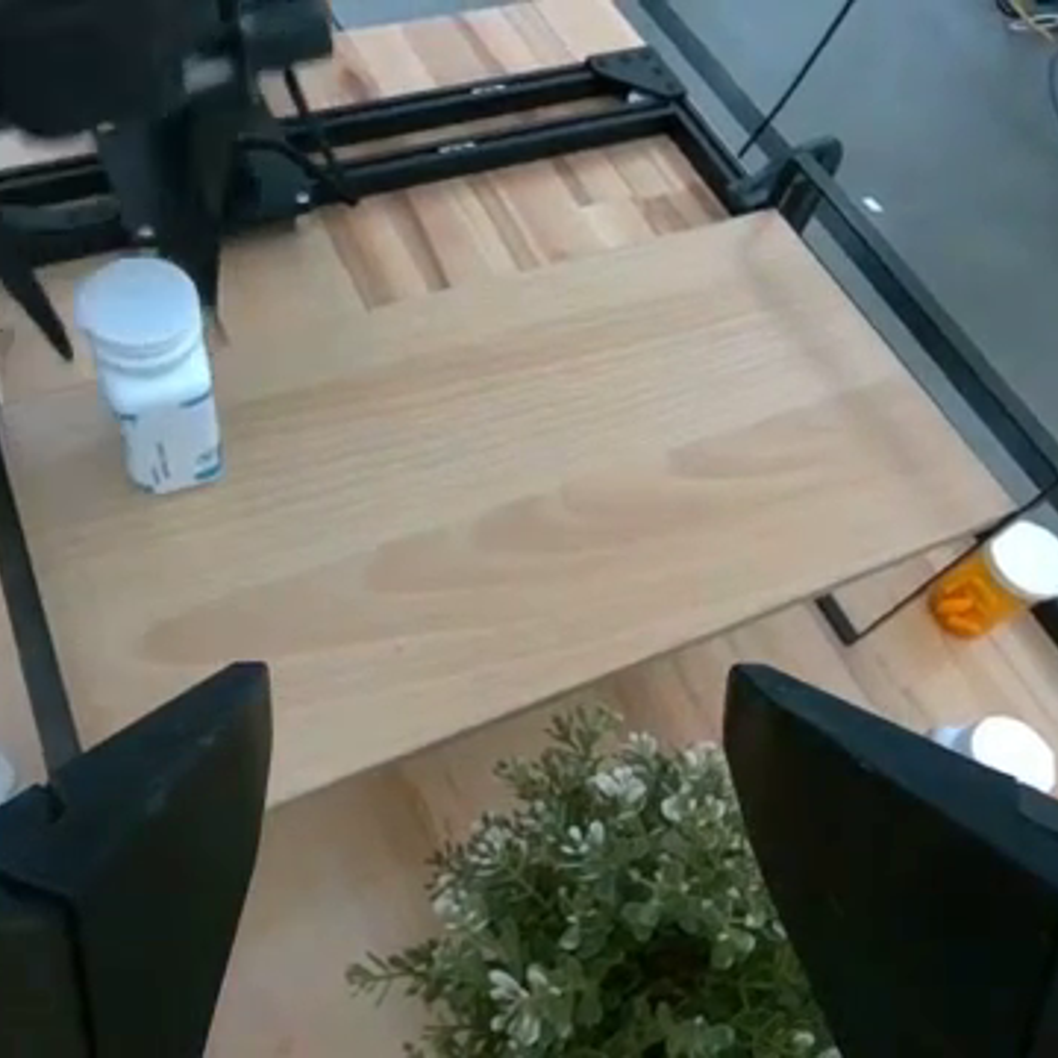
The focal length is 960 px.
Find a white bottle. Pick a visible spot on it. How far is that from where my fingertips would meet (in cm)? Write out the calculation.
Where the fingertips would meet: pixel (507, 696), depth ≈ 10.9 cm
White bottle: pixel (154, 374), depth ≈ 32.6 cm
Ahead = object depth − fingertip depth = 32.6 − 10.9 = 21.7 cm
Right of the fingertips ≈ -9.9 cm
Down from the fingertips ≈ -7.3 cm
Total distance = √(ahead² + right² + down²) = √(21.7² + (-9.9)² + (-7.3)²) = 24.9 cm
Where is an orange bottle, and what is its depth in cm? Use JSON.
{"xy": [971, 592], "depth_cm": 53.0}
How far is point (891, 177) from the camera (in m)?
2.111
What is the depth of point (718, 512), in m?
0.407
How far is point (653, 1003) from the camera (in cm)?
28.1
